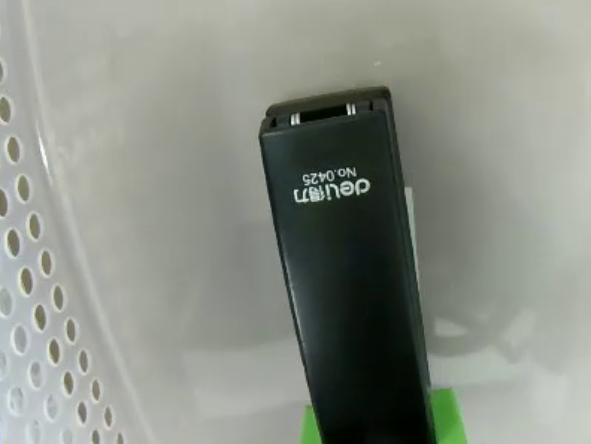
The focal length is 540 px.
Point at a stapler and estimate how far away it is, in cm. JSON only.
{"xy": [346, 361], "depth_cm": 11.9}
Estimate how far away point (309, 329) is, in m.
0.12
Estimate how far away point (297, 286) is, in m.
0.12
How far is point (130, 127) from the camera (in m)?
0.14
